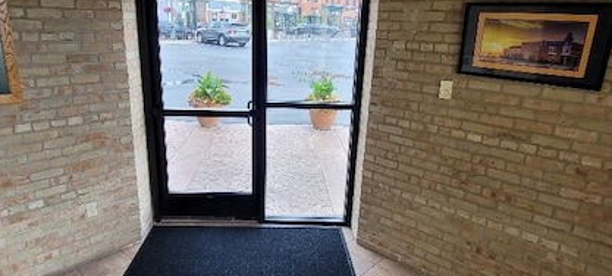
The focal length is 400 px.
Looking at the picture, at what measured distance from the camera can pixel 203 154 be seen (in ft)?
12.5

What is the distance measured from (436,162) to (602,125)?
3.22 ft

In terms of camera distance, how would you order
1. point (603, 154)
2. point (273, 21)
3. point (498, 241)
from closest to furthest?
point (603, 154), point (498, 241), point (273, 21)

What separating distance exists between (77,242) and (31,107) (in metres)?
1.09

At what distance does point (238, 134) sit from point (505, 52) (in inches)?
87.5

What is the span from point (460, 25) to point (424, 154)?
3.00 feet

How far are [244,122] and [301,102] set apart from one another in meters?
0.55

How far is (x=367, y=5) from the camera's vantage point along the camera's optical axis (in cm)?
321

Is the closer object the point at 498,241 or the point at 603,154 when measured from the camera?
the point at 603,154

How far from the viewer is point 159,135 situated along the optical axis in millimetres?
3477

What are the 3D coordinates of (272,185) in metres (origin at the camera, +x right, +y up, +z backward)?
(-0.38, -0.53, -4.38)

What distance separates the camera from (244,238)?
3476mm

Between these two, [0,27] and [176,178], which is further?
[176,178]

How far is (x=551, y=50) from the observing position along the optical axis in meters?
2.26

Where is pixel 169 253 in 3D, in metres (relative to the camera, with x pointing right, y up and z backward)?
(-1.12, -0.94, -3.22)

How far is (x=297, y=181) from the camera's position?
451cm

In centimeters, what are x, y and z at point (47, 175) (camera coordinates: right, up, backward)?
(-179, -26, -270)

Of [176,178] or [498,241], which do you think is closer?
[498,241]

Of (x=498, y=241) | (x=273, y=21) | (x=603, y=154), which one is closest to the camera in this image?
(x=603, y=154)

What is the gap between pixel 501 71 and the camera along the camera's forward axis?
2.46 metres

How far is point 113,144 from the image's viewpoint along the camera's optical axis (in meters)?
2.99

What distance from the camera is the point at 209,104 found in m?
3.45

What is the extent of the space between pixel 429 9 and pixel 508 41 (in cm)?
56
